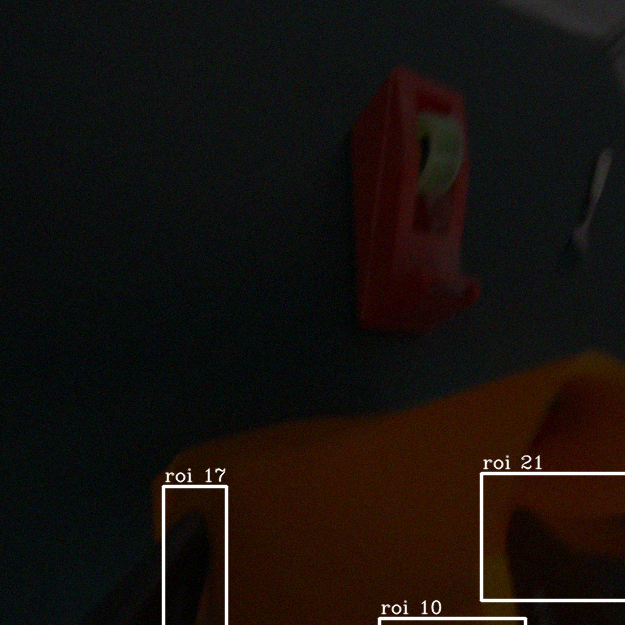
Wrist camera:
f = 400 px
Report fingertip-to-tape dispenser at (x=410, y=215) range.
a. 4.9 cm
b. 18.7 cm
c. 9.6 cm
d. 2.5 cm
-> b
